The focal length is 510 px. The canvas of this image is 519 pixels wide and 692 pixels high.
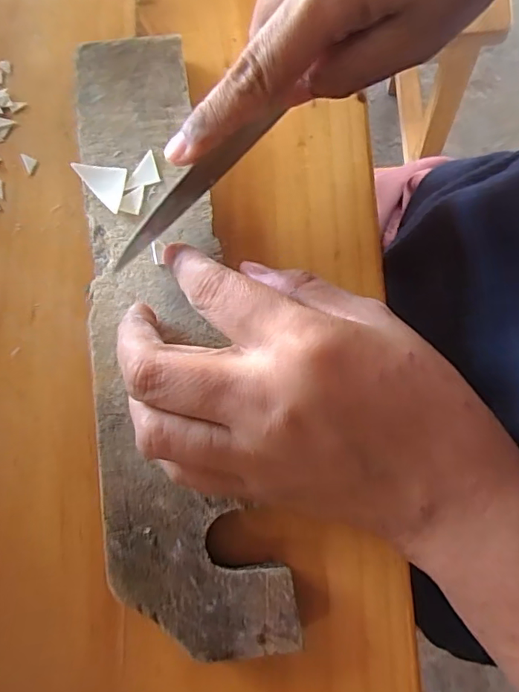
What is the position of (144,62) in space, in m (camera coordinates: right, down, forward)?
(-0.053, -0.130, 0.233)

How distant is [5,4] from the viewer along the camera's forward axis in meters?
0.256

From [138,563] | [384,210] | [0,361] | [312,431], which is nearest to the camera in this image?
[312,431]

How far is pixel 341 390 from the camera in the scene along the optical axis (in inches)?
6.15

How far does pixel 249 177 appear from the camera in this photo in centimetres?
23.8

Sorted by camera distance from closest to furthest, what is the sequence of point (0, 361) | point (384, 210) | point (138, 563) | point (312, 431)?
point (312, 431) < point (138, 563) < point (0, 361) < point (384, 210)

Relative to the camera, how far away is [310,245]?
232mm

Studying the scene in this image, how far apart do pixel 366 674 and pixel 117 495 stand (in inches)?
4.60

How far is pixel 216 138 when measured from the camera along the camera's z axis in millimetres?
190

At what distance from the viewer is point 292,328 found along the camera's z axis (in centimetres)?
15.9

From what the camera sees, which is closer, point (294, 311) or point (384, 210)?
point (294, 311)

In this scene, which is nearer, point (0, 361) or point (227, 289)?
point (227, 289)

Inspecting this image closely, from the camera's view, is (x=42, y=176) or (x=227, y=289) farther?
(x=42, y=176)

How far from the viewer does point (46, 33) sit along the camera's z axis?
254mm

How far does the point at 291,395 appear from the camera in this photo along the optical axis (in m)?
0.156

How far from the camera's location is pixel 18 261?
228mm

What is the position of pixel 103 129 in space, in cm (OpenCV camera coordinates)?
(-6.9, -9.6, 22.6)

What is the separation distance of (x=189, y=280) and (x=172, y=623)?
125mm

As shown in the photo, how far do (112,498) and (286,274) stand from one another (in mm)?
109

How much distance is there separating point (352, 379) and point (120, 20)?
22.4cm

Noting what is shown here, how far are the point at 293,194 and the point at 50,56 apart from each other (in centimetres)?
14.0

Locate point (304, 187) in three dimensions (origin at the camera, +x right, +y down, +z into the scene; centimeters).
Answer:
(2.1, -7.4, 23.7)
